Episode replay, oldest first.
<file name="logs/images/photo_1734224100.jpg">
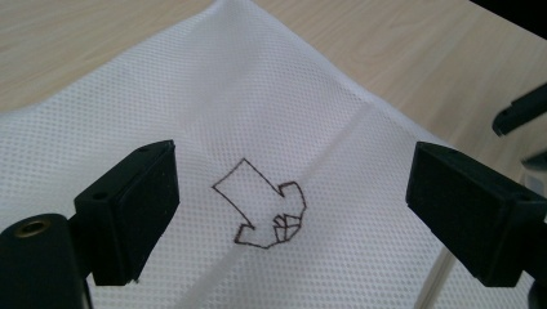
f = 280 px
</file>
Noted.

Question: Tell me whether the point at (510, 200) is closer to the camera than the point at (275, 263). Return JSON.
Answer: {"value": true}

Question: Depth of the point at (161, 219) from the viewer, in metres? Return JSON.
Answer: {"value_m": 0.088}

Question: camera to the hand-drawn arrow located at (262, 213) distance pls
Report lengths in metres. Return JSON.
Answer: {"value_m": 0.200}

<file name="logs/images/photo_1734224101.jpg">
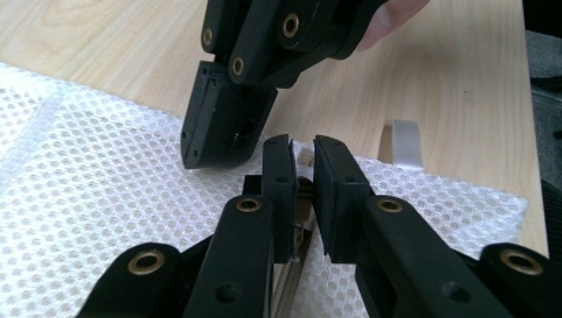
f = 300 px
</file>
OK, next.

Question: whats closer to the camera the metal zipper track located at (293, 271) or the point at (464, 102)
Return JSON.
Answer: {"value": "metal zipper track located at (293, 271)"}

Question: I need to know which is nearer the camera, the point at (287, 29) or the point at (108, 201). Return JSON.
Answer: {"value": "point at (287, 29)"}

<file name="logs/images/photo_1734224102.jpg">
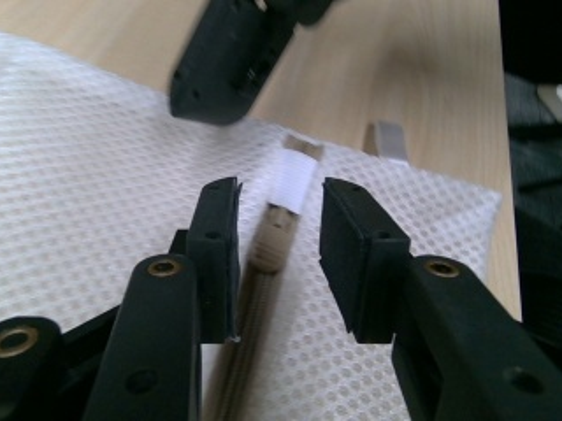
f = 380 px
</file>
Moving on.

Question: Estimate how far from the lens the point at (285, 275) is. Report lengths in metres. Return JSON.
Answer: {"value_m": 0.127}

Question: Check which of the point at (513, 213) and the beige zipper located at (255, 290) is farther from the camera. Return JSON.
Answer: {"value": "point at (513, 213)"}

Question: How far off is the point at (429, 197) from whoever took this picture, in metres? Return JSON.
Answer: {"value_m": 0.143}

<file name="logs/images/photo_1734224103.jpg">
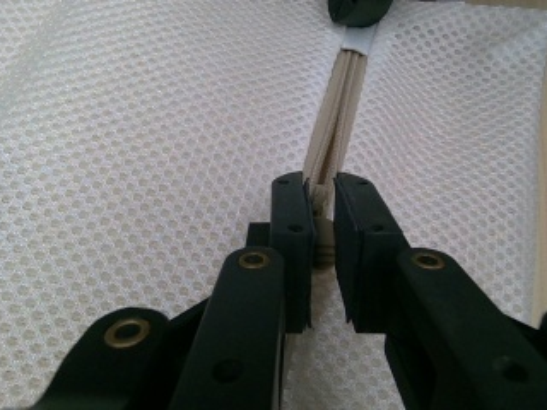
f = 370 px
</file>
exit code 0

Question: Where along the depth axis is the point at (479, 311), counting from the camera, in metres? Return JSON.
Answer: {"value_m": 0.055}

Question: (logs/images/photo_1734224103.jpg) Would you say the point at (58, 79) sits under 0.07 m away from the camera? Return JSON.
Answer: {"value": false}

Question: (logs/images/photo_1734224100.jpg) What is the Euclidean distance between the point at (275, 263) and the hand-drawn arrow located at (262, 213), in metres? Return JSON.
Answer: {"value_m": 0.035}

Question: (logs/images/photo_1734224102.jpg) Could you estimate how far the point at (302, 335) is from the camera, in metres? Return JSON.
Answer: {"value_m": 0.120}

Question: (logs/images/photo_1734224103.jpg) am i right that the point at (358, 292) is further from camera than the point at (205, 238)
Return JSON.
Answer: {"value": false}

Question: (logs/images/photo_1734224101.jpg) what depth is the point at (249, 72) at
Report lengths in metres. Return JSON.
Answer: {"value_m": 0.084}

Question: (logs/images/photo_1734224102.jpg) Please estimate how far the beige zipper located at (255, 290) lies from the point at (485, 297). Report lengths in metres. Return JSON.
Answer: {"value_m": 0.072}

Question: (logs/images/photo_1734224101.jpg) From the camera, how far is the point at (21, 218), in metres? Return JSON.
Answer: {"value_m": 0.108}

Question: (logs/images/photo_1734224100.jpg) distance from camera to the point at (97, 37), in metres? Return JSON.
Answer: {"value_m": 0.265}

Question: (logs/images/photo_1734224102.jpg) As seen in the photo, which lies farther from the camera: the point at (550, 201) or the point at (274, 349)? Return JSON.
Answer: {"value": "point at (550, 201)"}

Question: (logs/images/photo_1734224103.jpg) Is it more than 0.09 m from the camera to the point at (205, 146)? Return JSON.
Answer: {"value": true}

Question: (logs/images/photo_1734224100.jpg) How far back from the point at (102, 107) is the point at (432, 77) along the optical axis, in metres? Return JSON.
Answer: {"value_m": 0.064}

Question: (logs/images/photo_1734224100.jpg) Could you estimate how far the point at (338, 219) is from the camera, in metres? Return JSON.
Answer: {"value_m": 0.203}

